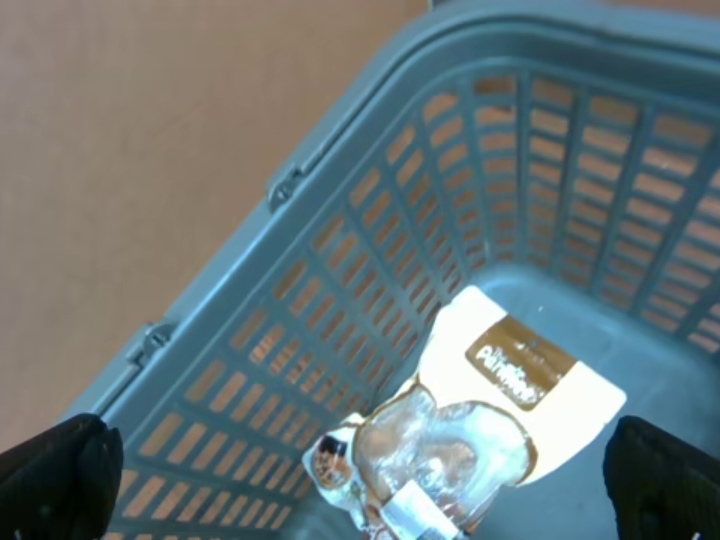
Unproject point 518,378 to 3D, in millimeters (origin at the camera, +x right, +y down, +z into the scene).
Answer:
(131, 90, 407)

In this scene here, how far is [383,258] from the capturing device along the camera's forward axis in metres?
0.34

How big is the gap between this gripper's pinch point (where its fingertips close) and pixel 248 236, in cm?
18.6

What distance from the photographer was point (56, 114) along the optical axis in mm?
326

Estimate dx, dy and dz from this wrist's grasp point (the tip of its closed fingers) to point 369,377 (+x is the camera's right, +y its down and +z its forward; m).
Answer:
(0.012, 0.055, 0.311)

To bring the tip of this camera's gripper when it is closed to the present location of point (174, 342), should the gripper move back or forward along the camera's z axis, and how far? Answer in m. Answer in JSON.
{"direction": "forward", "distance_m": 0.152}

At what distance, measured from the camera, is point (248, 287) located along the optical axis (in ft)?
0.88

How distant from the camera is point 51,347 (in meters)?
0.38

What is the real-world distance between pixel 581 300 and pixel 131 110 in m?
0.40

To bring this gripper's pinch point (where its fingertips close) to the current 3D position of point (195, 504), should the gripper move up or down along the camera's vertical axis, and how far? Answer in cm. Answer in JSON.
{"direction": "down", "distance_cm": 11.5}

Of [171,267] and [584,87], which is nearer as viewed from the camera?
[584,87]

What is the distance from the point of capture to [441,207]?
14.33 inches

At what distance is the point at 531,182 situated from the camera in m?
0.35

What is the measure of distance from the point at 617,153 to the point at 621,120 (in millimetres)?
25

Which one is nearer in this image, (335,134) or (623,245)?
(335,134)

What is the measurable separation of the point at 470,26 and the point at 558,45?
5.2 centimetres

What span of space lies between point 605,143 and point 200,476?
0.31 meters

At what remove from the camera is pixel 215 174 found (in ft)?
1.48

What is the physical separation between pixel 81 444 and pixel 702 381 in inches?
16.76

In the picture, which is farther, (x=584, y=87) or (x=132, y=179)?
(x=132, y=179)

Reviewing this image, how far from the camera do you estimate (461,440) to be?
15.11 inches

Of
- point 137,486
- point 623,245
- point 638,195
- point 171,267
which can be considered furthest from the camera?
point 171,267

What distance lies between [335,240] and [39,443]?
0.762ft

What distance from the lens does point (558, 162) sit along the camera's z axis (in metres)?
0.32

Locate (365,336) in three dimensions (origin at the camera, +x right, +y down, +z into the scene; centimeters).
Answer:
(0.4, 5.1, 37.2)

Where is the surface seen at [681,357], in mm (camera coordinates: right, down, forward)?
(251, 69, 385)

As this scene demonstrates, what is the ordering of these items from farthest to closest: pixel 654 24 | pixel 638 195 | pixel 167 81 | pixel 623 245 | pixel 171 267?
pixel 171 267, pixel 167 81, pixel 623 245, pixel 638 195, pixel 654 24
